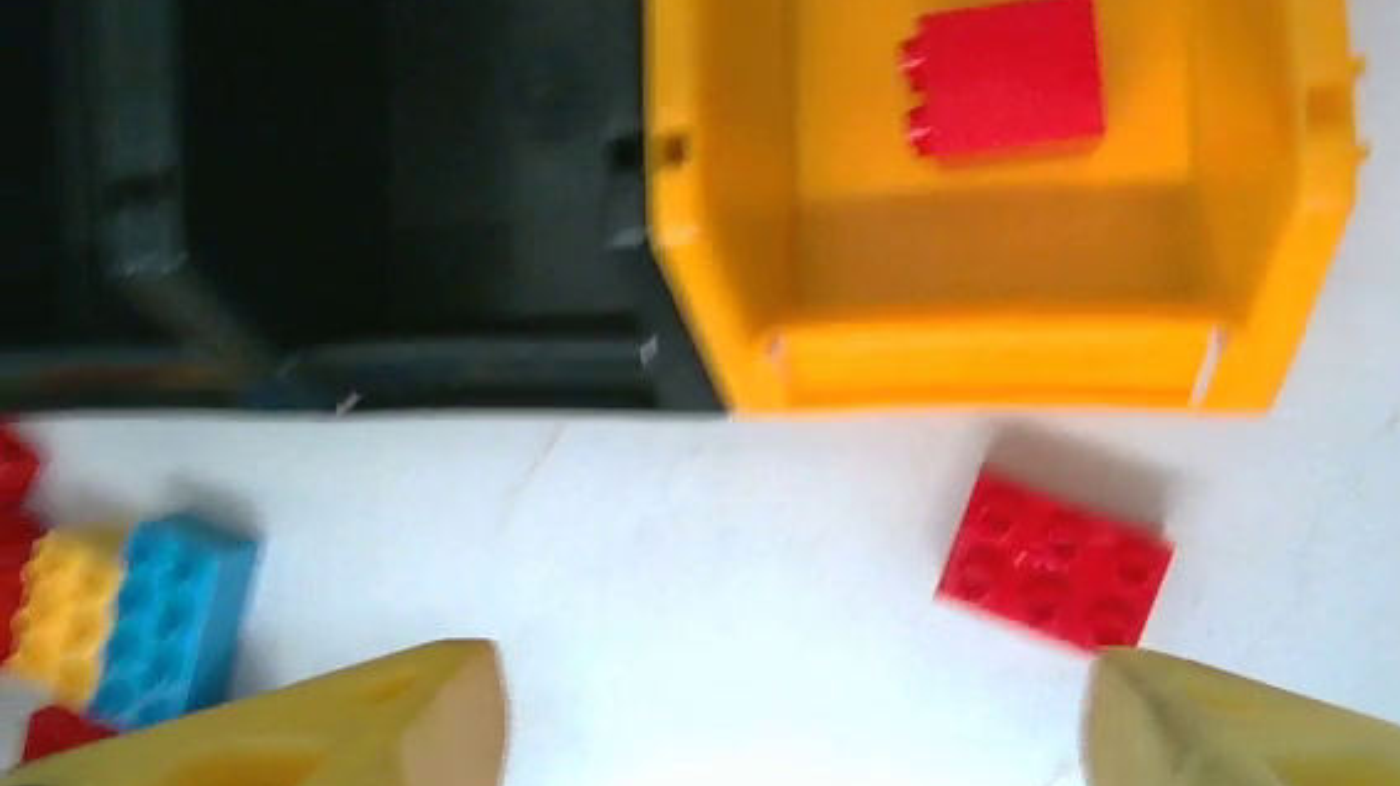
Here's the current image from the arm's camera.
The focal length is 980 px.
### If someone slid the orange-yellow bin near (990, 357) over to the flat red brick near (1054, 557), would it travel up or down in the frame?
Down

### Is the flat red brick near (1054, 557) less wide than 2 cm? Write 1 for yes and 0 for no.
0

